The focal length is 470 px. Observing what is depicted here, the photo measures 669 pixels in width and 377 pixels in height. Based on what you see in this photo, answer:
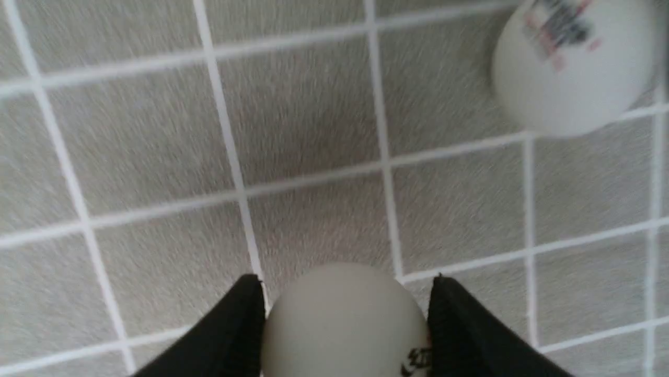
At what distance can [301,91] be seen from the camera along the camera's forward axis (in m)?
0.139

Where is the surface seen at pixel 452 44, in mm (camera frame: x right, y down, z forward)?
(35, -45, 142)

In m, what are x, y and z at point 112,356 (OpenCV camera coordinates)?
(-0.071, 0.052, 0.151)

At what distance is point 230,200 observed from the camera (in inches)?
5.68

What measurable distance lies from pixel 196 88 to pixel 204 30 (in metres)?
0.016

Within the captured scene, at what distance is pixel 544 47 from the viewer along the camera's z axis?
0.128m

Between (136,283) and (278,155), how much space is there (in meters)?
0.059

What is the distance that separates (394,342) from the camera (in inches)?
3.43

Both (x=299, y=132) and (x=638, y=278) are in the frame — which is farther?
(x=638, y=278)

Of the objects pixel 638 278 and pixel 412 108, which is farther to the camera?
pixel 638 278

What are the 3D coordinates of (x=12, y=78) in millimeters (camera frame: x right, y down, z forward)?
(-87, -31, 127)

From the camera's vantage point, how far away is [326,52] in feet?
0.449

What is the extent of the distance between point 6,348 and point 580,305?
0.193m

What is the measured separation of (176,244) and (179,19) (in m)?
0.065

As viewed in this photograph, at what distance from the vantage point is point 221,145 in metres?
0.140

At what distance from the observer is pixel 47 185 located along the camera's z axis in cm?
13.5

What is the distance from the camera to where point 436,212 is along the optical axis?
0.156 m

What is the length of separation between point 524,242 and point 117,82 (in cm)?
13.8

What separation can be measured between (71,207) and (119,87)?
0.038m

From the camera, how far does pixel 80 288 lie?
0.474 feet

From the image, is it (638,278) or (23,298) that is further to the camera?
(638,278)
